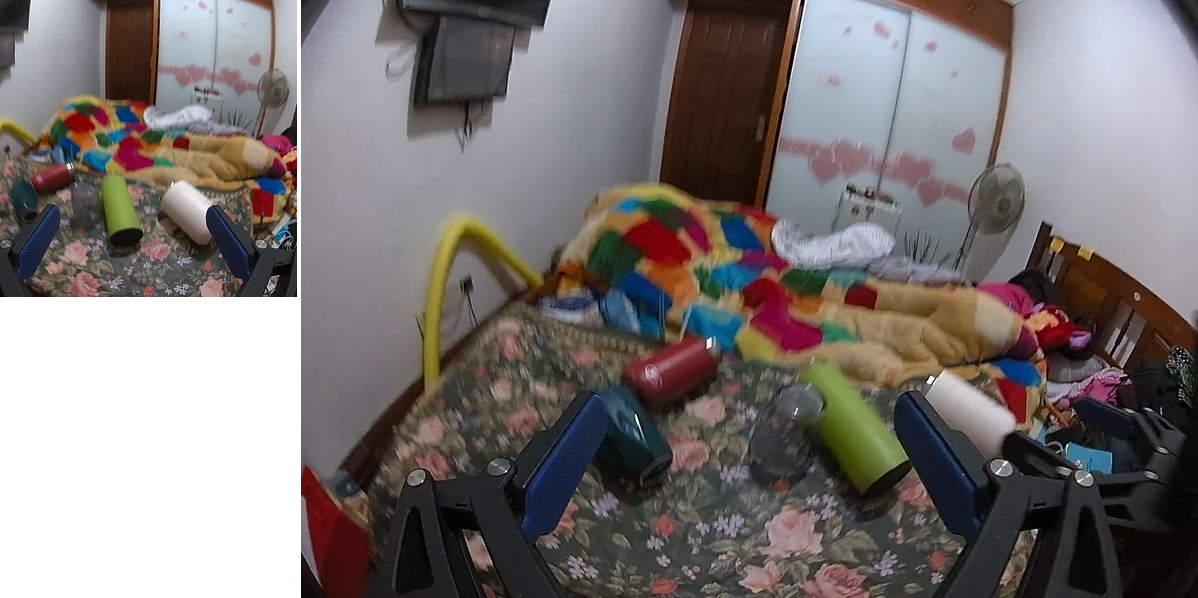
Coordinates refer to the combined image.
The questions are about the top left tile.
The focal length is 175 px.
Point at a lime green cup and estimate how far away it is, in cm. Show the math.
Position in the image: (119, 208)
Edge pixels: (104, 215), (134, 206)
Span in the image = sqrt((134 - 104)^2 + (215 - 206)^2) = 31 px
Actual span ≈ 6.2 cm
Depth = focal length * actual span / span in the image = 175 * 6.2 / 31 = 35.0 cm
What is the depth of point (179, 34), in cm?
163.6
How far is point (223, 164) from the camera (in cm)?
64.3
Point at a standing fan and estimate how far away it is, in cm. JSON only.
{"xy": [271, 90], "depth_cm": 117.7}
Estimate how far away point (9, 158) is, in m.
1.291
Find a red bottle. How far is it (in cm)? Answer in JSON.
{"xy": [52, 179], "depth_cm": 42.9}
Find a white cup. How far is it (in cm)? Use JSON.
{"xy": [185, 211], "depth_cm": 31.1}
